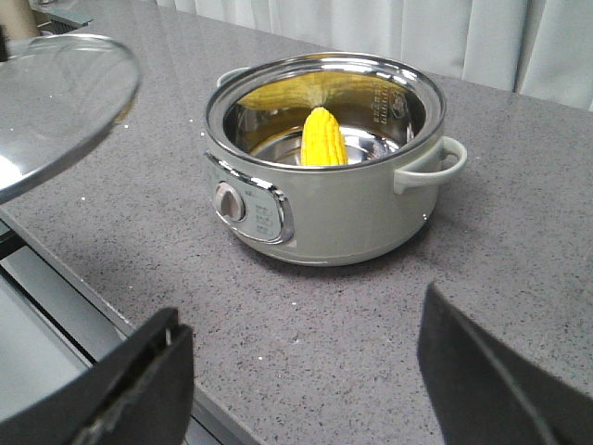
Q: Is the gripper lined up with the pot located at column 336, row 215 to within 5 cm?
A. No
B. Yes
A: A
Q: What's the range from the camera to the pot?
A. 82.0 cm
B. 169.8 cm
C. 39.6 cm
D. 19.1 cm
A: C
Q: Tell me the sideways distance I'd have to cover to line up with the corn located at column 321, row 146.
A. left by 2.4 cm
B. right by 2.4 cm
A: B
Q: Is the corn located at column 321, row 146 still farther away than 90 cm along the line the tool tip is pointing?
A. Yes
B. No
A: B
